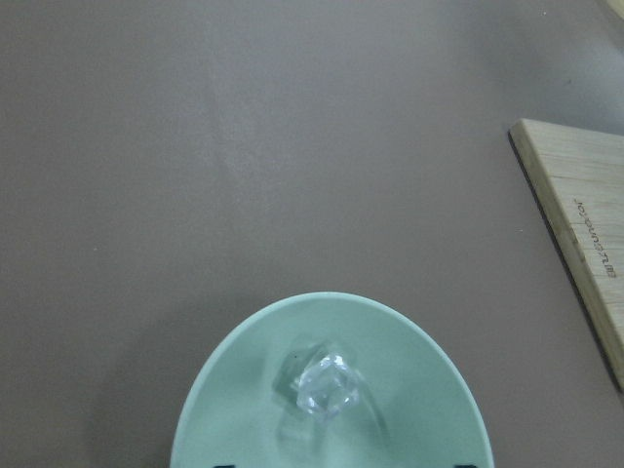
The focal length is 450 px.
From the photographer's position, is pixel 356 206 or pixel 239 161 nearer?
pixel 239 161

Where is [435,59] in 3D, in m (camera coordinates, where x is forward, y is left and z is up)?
(0.423, -0.114, 0.165)

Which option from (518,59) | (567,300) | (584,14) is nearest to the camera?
(567,300)

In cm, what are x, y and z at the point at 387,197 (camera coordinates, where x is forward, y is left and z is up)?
(31.8, -5.3, 2.8)

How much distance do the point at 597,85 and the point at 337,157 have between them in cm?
41.3

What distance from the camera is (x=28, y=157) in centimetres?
23.0

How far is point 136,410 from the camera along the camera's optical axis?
198 millimetres

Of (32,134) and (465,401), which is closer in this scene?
(465,401)

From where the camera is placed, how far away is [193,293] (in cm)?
23.2

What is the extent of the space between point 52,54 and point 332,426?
260mm

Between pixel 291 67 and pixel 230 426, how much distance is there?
0.832 ft

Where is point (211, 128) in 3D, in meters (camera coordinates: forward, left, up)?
(0.284, 0.063, 0.068)

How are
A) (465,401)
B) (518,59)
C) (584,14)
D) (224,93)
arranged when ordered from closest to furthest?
(465,401)
(224,93)
(518,59)
(584,14)

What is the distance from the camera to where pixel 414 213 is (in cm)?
32.1

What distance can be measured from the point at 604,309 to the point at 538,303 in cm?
5.1

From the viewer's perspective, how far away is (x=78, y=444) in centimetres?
18.4

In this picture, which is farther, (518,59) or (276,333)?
(518,59)

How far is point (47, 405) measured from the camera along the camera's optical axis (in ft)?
0.611

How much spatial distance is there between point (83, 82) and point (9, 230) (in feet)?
0.333

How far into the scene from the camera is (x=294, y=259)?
265 mm

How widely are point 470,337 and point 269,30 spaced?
267 millimetres

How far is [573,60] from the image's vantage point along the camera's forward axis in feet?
1.784

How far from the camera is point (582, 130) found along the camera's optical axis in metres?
0.441
